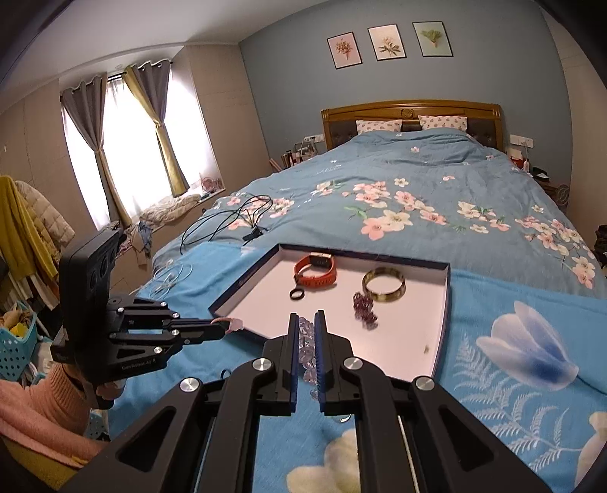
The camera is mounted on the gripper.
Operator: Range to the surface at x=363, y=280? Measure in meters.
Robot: 0.324 meters
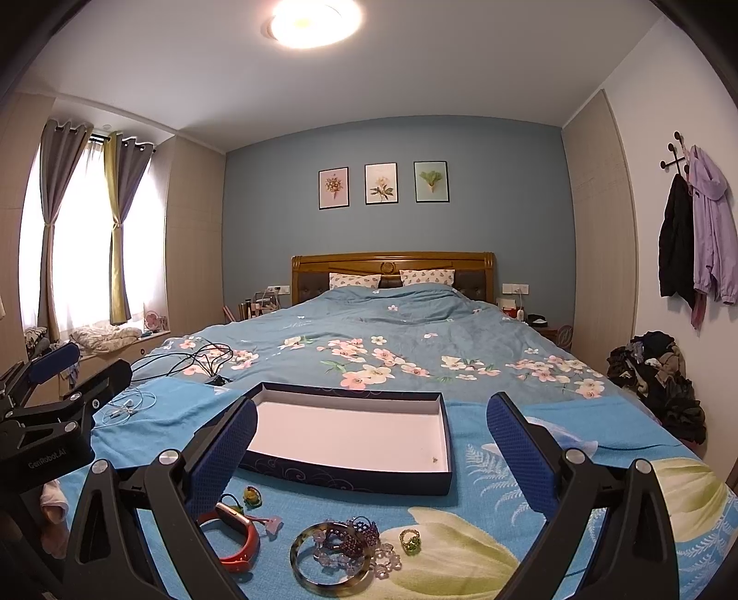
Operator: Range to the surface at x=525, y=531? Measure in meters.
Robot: 0.165 meters
